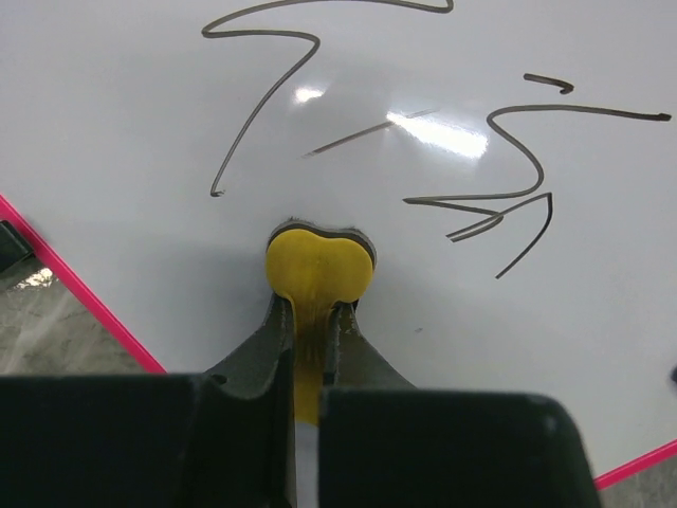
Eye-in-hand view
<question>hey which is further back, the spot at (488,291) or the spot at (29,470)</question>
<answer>the spot at (488,291)</answer>
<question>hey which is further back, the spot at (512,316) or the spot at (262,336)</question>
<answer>the spot at (512,316)</answer>
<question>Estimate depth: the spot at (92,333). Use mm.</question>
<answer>176 mm</answer>
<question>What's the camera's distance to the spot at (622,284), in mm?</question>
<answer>161 mm</answer>
